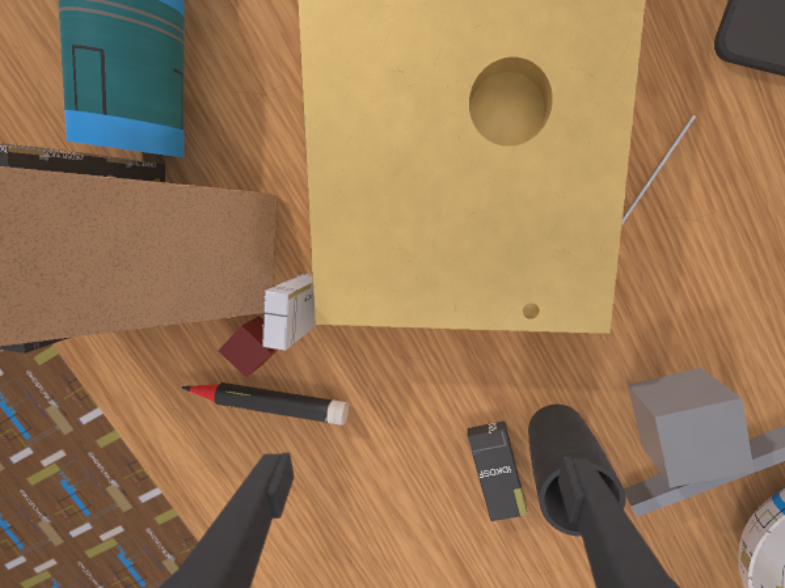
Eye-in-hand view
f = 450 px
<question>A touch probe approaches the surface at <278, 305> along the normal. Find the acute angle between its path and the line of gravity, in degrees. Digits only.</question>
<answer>1</answer>
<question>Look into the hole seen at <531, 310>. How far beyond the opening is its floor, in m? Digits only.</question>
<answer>0.005</answer>
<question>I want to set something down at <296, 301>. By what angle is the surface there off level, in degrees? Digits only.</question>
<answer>90</answer>
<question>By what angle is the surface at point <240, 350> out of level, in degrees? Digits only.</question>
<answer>0</answer>
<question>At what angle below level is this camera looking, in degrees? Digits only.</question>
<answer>75</answer>
